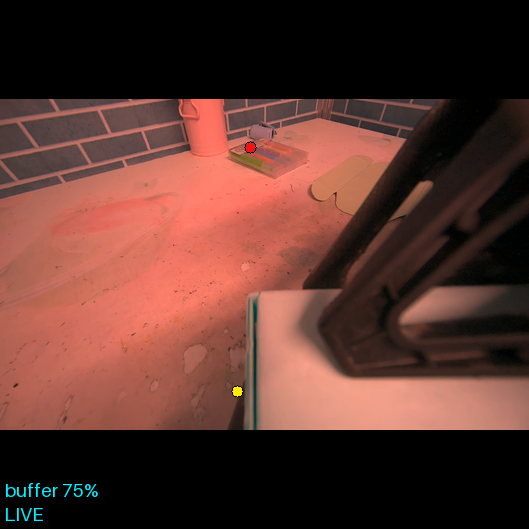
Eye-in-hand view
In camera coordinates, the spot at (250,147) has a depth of 40 centimeters.
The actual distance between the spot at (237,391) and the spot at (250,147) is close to 44 centimeters.
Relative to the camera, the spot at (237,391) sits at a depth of 14 centimeters.
